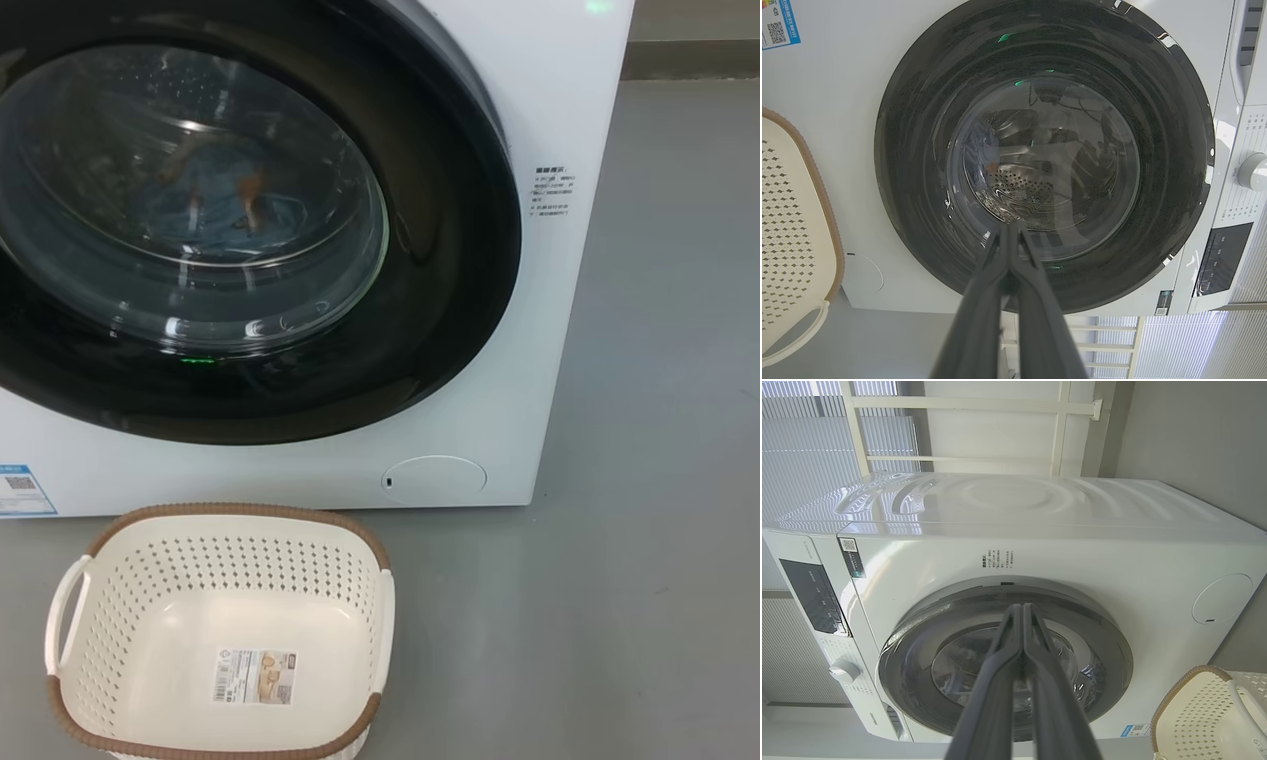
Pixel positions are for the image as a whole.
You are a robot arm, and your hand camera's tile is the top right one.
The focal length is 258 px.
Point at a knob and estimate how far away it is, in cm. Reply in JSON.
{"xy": [1257, 170], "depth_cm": 34.3}
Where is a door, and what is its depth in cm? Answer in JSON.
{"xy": [917, 157], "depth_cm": 35.0}
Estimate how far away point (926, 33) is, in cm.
29.4
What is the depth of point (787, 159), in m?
0.336
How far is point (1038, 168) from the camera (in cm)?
40.3
